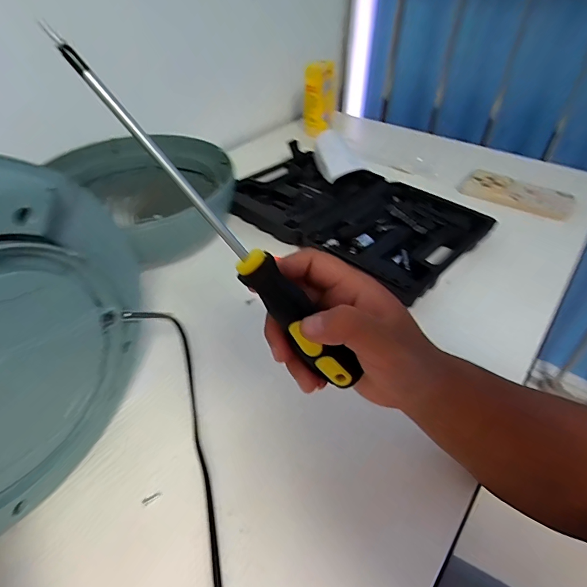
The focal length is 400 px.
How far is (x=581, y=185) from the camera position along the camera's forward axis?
74.7 cm

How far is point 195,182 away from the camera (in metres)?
0.603

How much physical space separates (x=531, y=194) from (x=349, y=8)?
623 mm

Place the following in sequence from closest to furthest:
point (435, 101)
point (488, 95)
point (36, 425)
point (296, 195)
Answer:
point (36, 425), point (296, 195), point (488, 95), point (435, 101)

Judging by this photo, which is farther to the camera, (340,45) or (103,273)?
(340,45)

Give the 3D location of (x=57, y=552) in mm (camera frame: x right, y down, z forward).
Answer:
(-161, 176, 273)

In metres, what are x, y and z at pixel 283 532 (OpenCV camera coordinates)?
(-0.007, 0.172, 0.288)

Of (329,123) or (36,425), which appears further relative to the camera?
(329,123)

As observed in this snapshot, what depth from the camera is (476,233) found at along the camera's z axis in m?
0.531

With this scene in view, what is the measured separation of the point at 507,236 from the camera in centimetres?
55.5

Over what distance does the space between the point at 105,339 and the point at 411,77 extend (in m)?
1.021

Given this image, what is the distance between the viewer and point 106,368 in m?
0.296

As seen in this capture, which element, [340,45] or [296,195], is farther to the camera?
[340,45]

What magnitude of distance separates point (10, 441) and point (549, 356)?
124.6 centimetres

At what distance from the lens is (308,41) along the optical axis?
0.975m

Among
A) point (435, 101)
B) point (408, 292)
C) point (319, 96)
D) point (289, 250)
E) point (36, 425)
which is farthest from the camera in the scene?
point (435, 101)

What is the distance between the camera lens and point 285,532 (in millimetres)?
288

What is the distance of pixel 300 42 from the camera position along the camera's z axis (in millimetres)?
993

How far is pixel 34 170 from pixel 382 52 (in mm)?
996

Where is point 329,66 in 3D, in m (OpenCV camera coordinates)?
(0.069, -0.434, 0.765)

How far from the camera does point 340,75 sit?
989mm

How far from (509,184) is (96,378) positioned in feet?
2.160

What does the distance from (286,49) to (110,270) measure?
3.129ft
